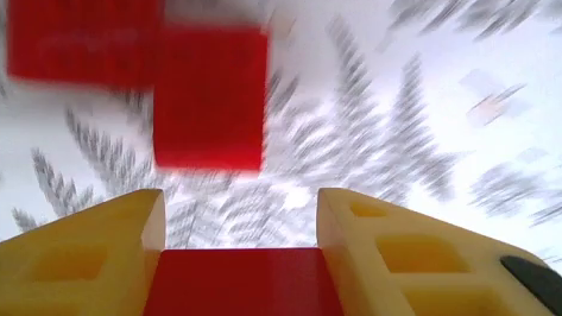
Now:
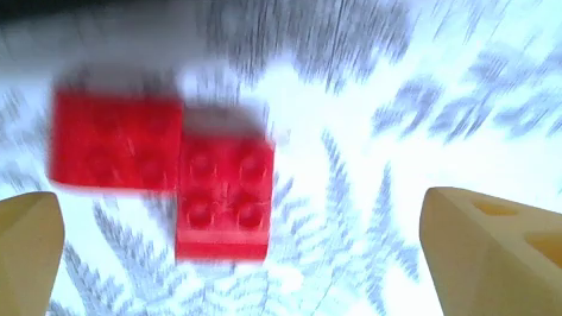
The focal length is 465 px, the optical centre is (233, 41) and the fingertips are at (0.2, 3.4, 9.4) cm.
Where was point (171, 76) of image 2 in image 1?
out of view
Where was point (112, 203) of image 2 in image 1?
[86, 108]
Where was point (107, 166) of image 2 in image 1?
[74, 57]
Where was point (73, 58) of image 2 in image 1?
out of view
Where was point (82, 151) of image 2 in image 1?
[44, 39]
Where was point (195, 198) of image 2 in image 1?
[177, 96]
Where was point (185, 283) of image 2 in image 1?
[173, 198]
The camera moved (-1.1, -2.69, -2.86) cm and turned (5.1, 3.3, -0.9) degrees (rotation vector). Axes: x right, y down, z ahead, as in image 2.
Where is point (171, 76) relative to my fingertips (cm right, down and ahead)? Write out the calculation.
Match in image 1: out of view, so can't triangulate
Estimated depth ~ 17.1 cm
Right of the camera = (x - centre x) * depth / focal length = (171 - 233) * 17.1 / 465 = -2.3 cm
Down from the camera = (y - centre y) * depth / focal length = (76 - 41) * 17.1 / 465 = 1.3 cm
Offset = (right, down, depth) - fingertips = (-2.3, 1.3, 17.1) - (0.2, 3.4, 9.4) = (-2.5, -2.1, 7.7) cm
If I closed now, would that point be between the fingertips? no
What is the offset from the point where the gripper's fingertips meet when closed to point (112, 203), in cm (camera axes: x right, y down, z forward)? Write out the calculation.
Match in image 1: (86, 108)
Lens distortion: small
With the camera's turn undone = (86, 108) rotated by (-5.1, -3.3, 0.9) degrees = (52, 150)
Shift in x = 52 - 112 = -60 px
Pixels from centre = 52 - 233 = -181 px
Depth = (focal length * move right - pixels from centre * move ahead) / shift = (465 * (-1.1) - (-181) * (-2.86)) / (-60) = (-511.5 - 517.66) / (-60) = -1029.16 / (-60) = 17.2 cm
Right of the camera = (x - centre x) * depth / focal length = (112 - 233) * 17.2 / 465 = -4.5 cm
Down from the camera = (y - centre y) * depth / focal length = (203 - 41) * 17.2 / 465 = 6.0 cm
Offset = (right, down, depth) - fingertips = (-4.5, 6.0, 17.2) - (0.2, 3.4, 9.4) = (-4.7, 2.6, 7.8) cm
If I closed now, would that point be between the fingertips? no
